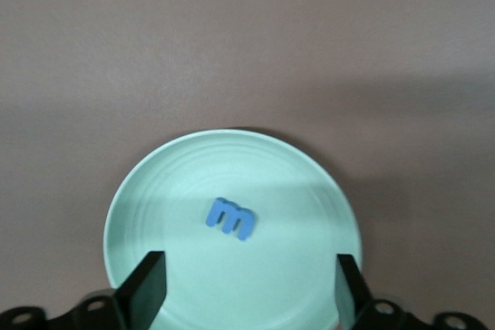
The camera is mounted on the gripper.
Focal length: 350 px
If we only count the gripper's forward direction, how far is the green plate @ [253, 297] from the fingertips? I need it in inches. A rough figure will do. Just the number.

5

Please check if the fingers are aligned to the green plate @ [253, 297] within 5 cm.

No.

